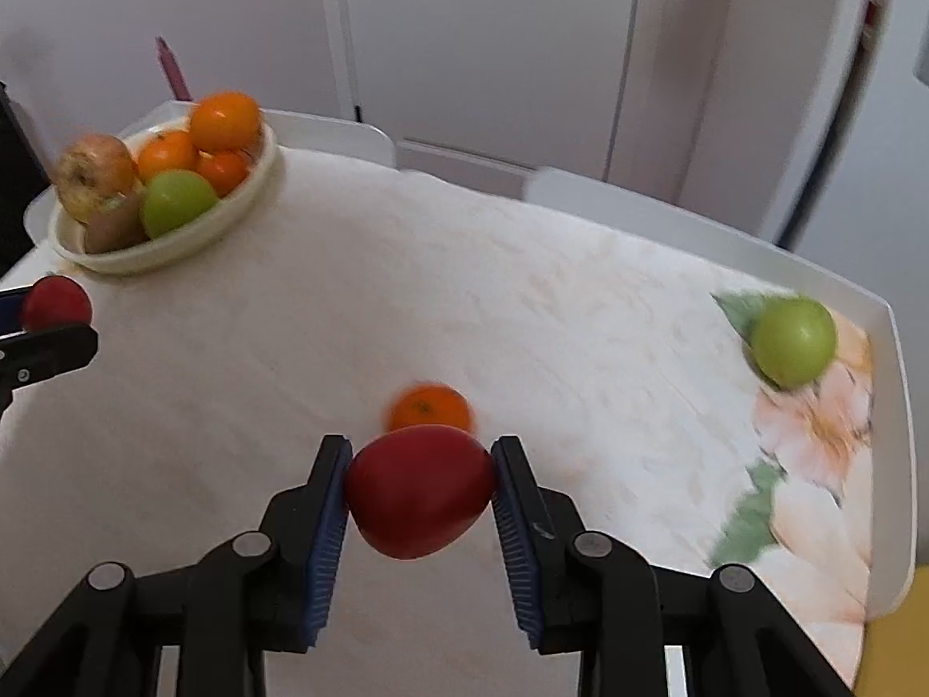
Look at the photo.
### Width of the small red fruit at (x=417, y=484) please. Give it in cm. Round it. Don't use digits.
three centimetres

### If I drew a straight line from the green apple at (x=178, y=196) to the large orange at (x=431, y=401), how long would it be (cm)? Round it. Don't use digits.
twenty-one centimetres

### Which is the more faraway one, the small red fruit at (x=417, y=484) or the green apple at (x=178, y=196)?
the green apple

